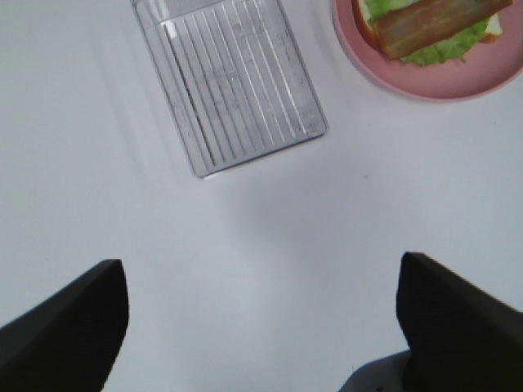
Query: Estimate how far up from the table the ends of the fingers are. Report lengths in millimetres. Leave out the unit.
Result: 288
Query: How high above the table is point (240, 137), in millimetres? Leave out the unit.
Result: 0
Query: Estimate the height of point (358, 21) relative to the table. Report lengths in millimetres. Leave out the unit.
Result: 17
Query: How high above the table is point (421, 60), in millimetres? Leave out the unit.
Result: 23
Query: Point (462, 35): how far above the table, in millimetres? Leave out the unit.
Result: 29
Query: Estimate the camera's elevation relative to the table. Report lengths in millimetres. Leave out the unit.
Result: 411
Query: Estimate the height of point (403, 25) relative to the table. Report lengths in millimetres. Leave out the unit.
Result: 37
